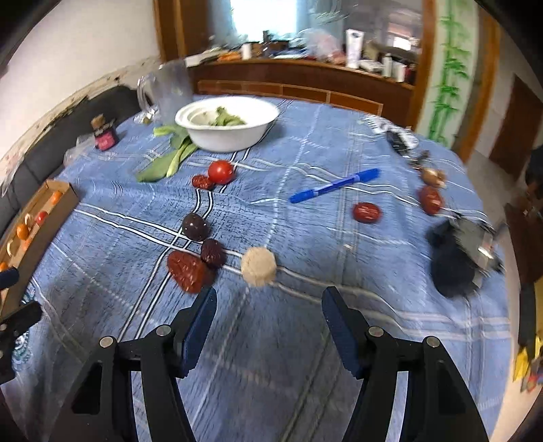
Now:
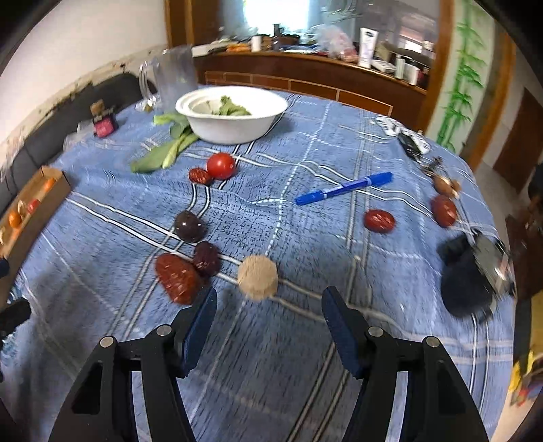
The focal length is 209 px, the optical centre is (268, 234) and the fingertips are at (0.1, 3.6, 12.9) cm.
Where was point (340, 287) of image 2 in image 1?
[333, 273]
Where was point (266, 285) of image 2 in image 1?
[266, 273]
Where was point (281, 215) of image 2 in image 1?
[277, 212]
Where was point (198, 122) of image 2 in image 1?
[197, 133]
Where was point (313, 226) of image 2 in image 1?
[306, 221]
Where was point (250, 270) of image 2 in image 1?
[252, 261]
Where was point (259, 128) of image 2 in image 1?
[253, 136]
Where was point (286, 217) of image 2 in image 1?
[282, 213]
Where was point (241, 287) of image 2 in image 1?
[244, 276]
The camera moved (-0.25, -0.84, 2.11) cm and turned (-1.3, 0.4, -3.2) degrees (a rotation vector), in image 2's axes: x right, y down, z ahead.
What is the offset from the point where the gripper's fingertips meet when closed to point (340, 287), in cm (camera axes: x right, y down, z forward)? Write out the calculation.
Match in image 1: (333, 273)
Lens distortion: too large to triangulate
Depth ≈ 13.6 cm
Right of the camera ≈ 5.0 cm
Down from the camera ≈ 3.7 cm
Offset = (right, down, depth) - fingertips = (5.0, 3.7, 13.6) - (0.1, 3.6, 12.9) = (4.9, 0.1, 0.7) cm
Between the fingers? maybe
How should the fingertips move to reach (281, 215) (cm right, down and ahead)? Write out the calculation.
Match in image 1: (277, 212)
Lens distortion: small
With the camera's turn undone = (277, 212) rotated by (1.3, -0.4, 3.2) degrees = (277, 208)
Shift in y = 208 - 215 = -7 px, too small to triangulate
Depth ≈ 17.4 cm
Right of the camera = (x - centre x) * depth / focal length = (281 - 268) * 17.4 / 209 = 1.1 cm
Down from the camera = (y - centre y) * depth / focal length = (215 - 234) * 17.4 / 209 = -1.6 cm
Offset = (right, down, depth) - fingertips = (1.1, -1.6, 17.4) - (0.1, 3.6, 12.9) = (1.0, -5.2, 4.5) cm
Between the fingers? no
